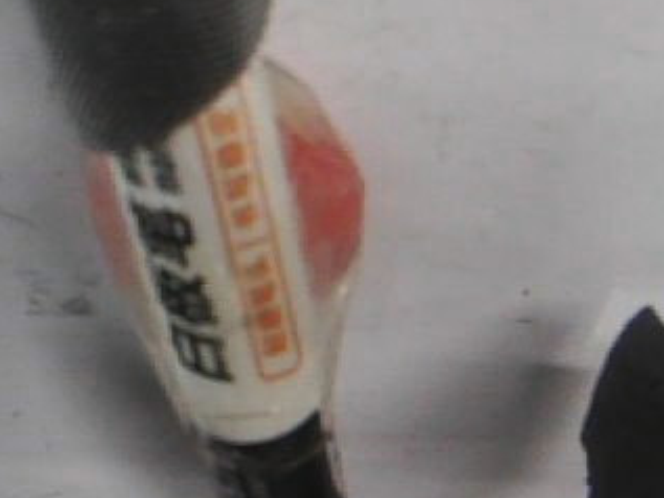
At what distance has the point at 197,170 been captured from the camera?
0.086 meters

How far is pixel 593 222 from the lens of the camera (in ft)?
0.397

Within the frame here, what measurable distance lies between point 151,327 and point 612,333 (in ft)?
0.195

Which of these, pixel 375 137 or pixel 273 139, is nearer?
pixel 273 139

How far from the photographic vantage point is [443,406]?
138 millimetres

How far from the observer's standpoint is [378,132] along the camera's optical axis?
11.4 cm

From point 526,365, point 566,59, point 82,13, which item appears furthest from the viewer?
point 526,365

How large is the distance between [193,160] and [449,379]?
0.062 m

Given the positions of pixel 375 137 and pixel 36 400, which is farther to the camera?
pixel 36 400

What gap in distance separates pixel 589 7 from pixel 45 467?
95 millimetres

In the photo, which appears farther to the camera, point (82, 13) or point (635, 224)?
point (635, 224)

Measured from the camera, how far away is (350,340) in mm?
131

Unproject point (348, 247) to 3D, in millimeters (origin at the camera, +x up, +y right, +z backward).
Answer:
(0, 2, -111)

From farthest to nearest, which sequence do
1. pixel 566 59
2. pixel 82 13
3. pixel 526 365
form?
pixel 526 365 → pixel 566 59 → pixel 82 13

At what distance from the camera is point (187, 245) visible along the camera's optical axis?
9.1 centimetres

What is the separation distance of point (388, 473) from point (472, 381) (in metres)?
0.020

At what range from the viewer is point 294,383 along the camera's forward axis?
0.337ft

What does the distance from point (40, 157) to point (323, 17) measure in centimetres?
3.6

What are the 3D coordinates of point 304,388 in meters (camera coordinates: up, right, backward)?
(-0.014, -0.003, -0.104)

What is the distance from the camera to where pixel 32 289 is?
12.6 cm

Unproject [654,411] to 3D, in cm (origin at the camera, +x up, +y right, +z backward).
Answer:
(-1.5, 3.1, -10.2)

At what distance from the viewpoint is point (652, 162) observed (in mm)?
116

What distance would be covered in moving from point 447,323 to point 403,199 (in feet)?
0.063
